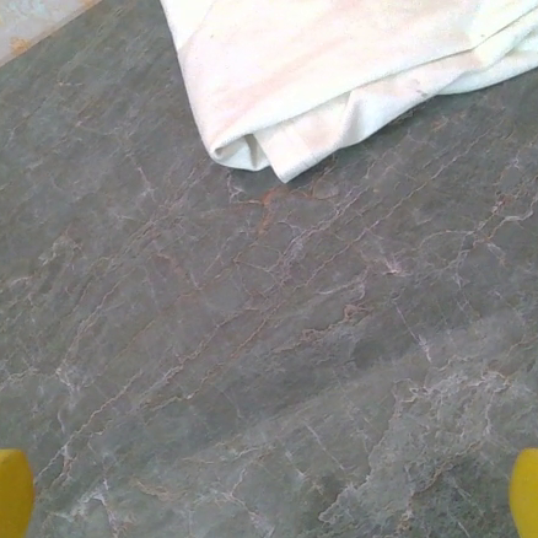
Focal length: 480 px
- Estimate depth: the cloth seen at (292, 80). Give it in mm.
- Around 251 millimeters
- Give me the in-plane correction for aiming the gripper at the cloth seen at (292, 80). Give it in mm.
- Right by 12 millimeters and up by 62 millimeters
